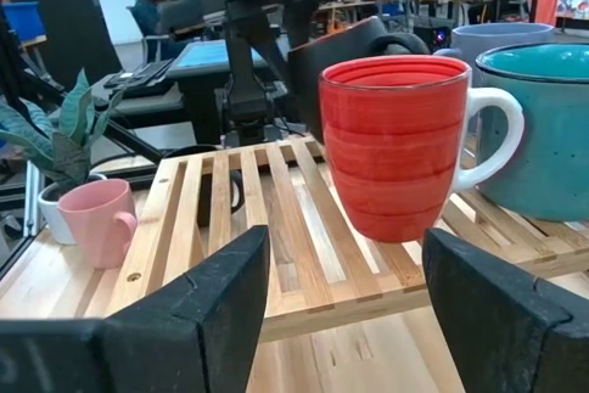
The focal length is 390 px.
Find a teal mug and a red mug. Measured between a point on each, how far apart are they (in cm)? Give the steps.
Teal mug: pixel (581, 127), depth ≈ 22.8 cm
Red mug: pixel (392, 144), depth ≈ 21.5 cm
Difference in the image plane ≈ 11.4 cm
Depth difference = 22.8 - 21.5 = 1.3 cm
Total distance = sqrt(difference in the image plane^2 + depth difference^2) = sqrt(11.4^2 + 1.3^2) = 11.5 cm
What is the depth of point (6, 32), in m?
0.663
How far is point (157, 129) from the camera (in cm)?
125.2
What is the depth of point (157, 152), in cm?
83.2
